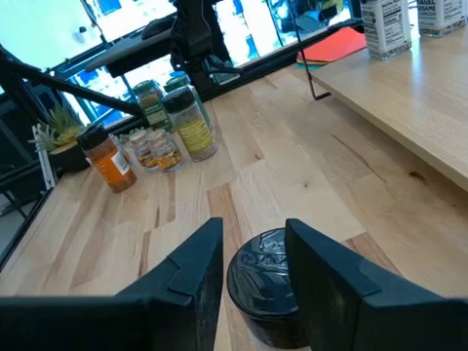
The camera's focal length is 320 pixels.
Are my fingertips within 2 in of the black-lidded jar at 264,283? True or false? True
